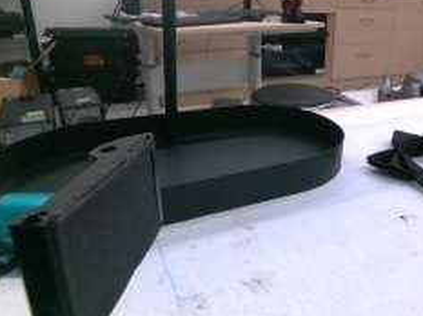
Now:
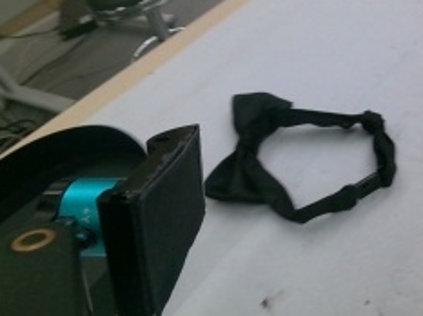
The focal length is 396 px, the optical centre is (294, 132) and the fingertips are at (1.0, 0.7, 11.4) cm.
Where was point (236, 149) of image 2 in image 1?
[397, 147]
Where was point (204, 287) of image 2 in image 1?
[359, 200]
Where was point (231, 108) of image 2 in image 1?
[393, 133]
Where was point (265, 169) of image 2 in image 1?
[416, 161]
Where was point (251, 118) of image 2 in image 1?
[409, 138]
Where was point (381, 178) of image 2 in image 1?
out of view
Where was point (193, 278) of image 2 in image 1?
[350, 194]
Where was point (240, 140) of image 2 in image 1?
[400, 145]
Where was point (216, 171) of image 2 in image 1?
[380, 153]
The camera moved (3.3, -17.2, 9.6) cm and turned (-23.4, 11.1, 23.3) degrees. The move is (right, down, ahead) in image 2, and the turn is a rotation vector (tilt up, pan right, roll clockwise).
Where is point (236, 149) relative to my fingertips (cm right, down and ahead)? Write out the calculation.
Match in image 1: (397, 147)
Lens distortion: small
Without the rotation = (397, 147) rotated by (23.4, -11.1, -23.3) degrees = (288, -46)
Disparity in y = -46 - 149 = -195 px
Pixels from centre = -46 - 132 = -178 px
Depth = (focal length · move down - pixels from centre · move ahead) / disparity = (396 · (-17.2) - (-178) · 9.6) / (-195) = (-6811.2 - (-1708.8)) / (-195) = -5102.4 / (-195) = 26.2 cm
Right of the camera = (x - centre x) · depth / focal length = (236 - 294) · 26.2 / 396 = -3.8 cm
Down from the camera = (y - centre y) · depth / focal length = (149 - 132) · 26.2 / 396 = 1.1 cm
From the fingertips = (right, down, depth) - fingertips = (-3.8, 1.1, 26.2) - (1.0, 0.7, 11.4) = (-4.8, 0.4, 14.8) cm
Between the fingers? no
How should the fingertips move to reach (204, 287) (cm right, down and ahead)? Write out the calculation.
Match in image 1: (359, 200)
Lens distortion: small
Without the rotation = (359, 200) rotated by (23.4, -11.1, -23.3) degrees = (272, 24)
Disparity in y = 24 - 287 = -263 px
Pixels from centre = 24 - 132 = -108 px
Depth = (focal length · move down - pixels from centre · move ahead) / disparity = (396 · (-17.2) - (-108) · 9.6) / (-263) = (-6811.2 - (-1036.8)) / (-263) = -5774.4 / (-263) = 22.0 cm
Right of the camera = (x - centre x) · depth / focal length = (204 - 294) · 22.0 / 396 = -5.0 cm
Down from the camera = (y - centre y) · depth / focal length = (287 - 132) · 22.0 / 396 = 8.6 cm
From the fingertips = (right, down, depth) - fingertips = (-5.0, 8.6, 22.0) - (1.0, 0.7, 11.4) = (-6.0, 7.9, 10.6) cm
Between the fingers? no
